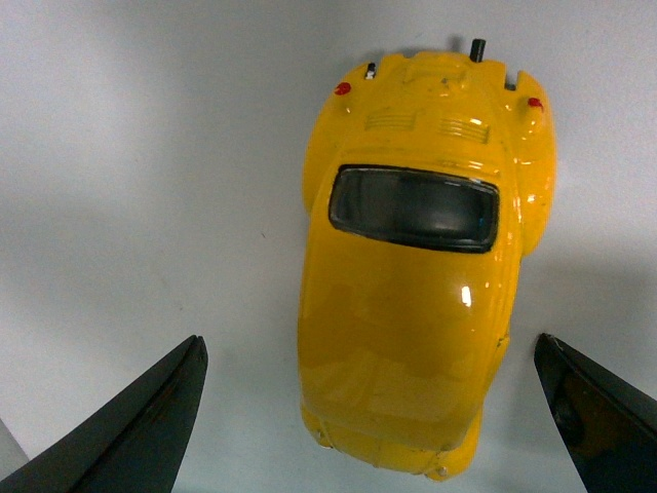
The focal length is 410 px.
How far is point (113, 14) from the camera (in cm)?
9.8
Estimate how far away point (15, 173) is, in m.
0.130
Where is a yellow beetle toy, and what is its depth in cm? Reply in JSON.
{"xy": [429, 166], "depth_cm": 6.4}
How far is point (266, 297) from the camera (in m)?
0.123
